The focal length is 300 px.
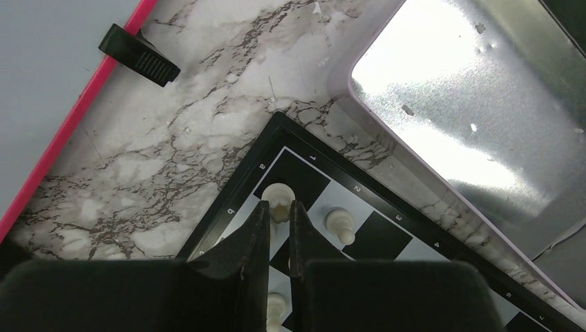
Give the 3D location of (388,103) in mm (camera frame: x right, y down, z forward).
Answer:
(54, -38, 174)

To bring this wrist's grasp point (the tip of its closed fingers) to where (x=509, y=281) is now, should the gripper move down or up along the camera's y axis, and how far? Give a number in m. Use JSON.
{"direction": "down", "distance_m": 0.055}

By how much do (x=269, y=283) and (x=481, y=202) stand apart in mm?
145

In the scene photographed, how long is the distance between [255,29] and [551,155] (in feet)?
0.645

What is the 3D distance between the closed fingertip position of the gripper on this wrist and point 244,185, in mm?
29

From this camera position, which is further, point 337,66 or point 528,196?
point 528,196

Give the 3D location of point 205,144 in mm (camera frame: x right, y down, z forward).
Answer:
(-53, -15, 177)

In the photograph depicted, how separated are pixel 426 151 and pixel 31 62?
19.9 cm

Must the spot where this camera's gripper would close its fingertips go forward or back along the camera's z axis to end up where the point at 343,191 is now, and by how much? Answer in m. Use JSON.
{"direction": "forward", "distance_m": 0.022}

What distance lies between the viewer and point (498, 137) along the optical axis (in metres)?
0.182

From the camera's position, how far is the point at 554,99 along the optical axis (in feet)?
0.584

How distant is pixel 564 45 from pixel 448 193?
10.5cm

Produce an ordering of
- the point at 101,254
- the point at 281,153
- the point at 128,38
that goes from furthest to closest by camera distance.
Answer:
the point at 101,254 > the point at 281,153 > the point at 128,38

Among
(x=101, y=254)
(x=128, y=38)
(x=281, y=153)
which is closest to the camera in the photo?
(x=128, y=38)

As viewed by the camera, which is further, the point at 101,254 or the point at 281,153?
the point at 101,254

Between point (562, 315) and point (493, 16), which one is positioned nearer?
point (493, 16)

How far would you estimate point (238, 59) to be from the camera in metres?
0.166

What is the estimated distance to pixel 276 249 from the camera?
17.7 centimetres

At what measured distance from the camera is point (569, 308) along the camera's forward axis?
0.220 metres

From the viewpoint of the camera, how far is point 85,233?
0.187m

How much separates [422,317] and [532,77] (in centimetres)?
20.4

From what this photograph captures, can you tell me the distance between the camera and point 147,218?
0.186 metres

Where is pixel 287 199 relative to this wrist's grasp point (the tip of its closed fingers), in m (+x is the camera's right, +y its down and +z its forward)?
(0.003, -0.003, 0.011)

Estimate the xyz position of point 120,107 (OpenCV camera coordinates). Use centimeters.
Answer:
(-10.0, -3.5, 16.9)

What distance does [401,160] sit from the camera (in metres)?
0.184

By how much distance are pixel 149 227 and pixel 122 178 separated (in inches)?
1.38

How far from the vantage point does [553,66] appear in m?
0.173
